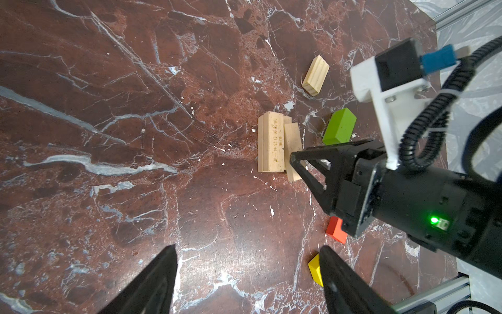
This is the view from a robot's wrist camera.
Toward the green bar @ (x=339, y=130), the loose tan bar @ (x=315, y=76) must move in the image in this vertical direction: down.
The direction the green bar @ (x=339, y=130) must move sideways to be horizontally centred in the image is left.
